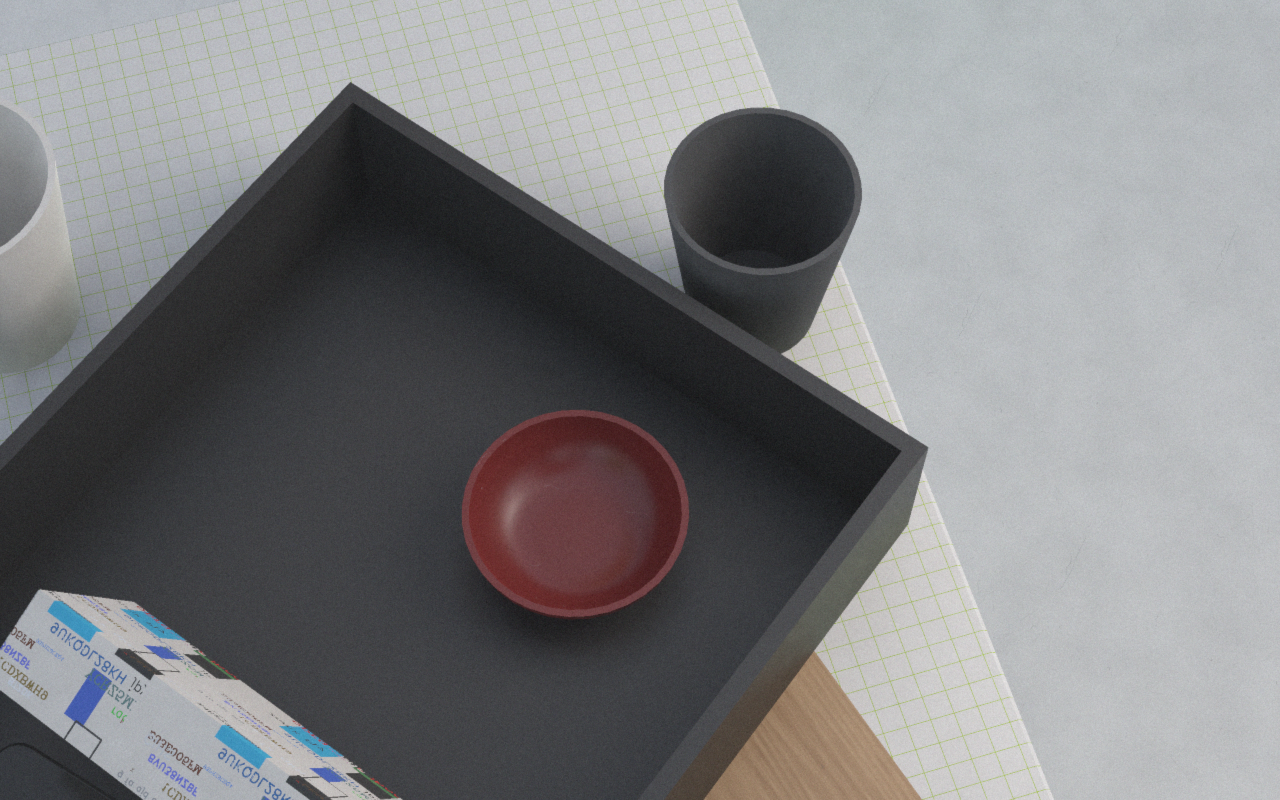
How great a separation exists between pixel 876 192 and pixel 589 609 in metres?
1.15

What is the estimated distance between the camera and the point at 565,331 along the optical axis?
1.01 metres

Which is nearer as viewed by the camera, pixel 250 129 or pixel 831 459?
pixel 831 459

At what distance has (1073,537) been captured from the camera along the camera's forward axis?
1.87 m

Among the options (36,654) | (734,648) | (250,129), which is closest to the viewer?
(36,654)

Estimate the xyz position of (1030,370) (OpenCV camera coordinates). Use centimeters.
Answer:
(33.4, -2.5, 193.9)

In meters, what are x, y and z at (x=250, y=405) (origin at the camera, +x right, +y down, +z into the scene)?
(-0.171, 0.002, 0.998)

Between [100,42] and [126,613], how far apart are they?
12.59 inches

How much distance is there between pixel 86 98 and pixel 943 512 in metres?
0.98

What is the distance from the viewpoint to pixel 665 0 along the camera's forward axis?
1.10 m

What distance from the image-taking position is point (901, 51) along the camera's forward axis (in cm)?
209.1

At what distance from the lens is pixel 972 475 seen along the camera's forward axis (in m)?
1.89

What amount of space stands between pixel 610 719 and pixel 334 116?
285 millimetres

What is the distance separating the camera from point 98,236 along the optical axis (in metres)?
1.04

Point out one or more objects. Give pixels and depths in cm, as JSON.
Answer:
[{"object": "bowl", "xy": [575, 514], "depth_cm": 97.0}]

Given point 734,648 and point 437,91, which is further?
point 437,91

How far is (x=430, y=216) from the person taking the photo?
1.03 metres

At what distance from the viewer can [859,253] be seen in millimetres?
1991
